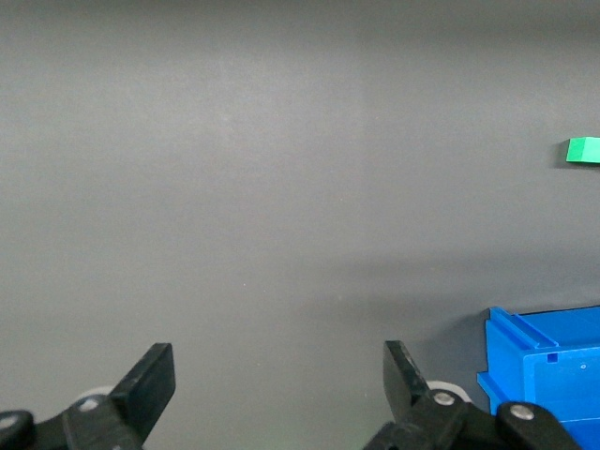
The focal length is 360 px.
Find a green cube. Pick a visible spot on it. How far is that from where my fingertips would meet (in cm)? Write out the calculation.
Where the fingertips would meet: at (280, 366), depth ~ 16.4 cm
Green cube: at (584, 149), depth ~ 52.8 cm
Forward = object depth - fingertip depth = 52.8 - 16.4 = 36.4 cm
Right of the fingertips ~ 42.3 cm
Down from the fingertips ~ -17.9 cm
Distance = sqrt(forward**2 + right**2 + down**2) = sqrt(36.4**2 + 42.3**2 + (-17.9)**2) = 58.6 cm
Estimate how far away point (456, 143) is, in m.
0.558
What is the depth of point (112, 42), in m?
0.549
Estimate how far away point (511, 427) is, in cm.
9.2
